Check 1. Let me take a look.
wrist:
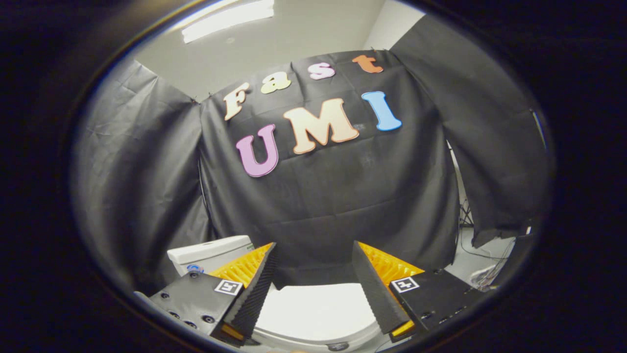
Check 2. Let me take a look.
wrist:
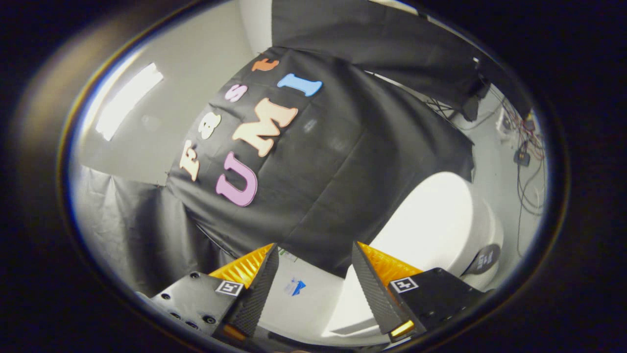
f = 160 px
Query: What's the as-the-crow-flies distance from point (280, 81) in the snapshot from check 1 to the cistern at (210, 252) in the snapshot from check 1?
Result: approximately 111.3 cm
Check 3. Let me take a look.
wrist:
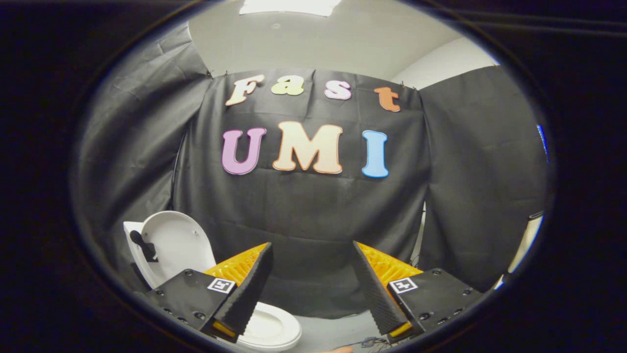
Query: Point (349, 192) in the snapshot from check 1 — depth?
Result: approximately 73.3 cm
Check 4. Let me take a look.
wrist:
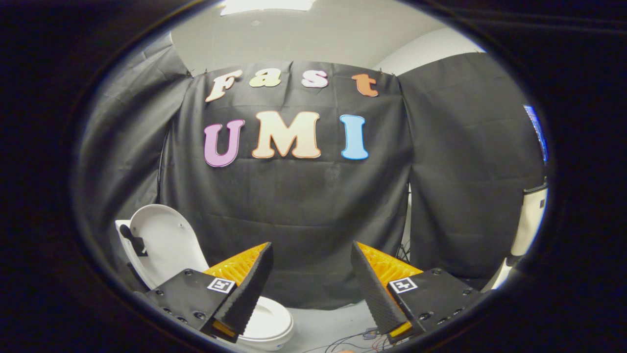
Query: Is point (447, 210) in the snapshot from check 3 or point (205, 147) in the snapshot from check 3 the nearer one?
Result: point (447, 210) in the snapshot from check 3
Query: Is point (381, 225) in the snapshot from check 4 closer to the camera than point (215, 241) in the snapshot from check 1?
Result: no
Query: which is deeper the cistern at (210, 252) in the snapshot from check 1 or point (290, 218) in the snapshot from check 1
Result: point (290, 218) in the snapshot from check 1
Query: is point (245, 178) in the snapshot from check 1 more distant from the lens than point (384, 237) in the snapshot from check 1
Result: yes
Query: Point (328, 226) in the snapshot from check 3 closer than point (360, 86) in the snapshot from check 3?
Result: yes
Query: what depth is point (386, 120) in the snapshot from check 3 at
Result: approximately 82.0 cm
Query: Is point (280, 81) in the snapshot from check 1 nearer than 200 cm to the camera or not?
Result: yes
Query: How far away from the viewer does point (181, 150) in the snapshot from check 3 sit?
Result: approximately 71.9 cm
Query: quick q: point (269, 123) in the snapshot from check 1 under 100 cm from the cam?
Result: yes
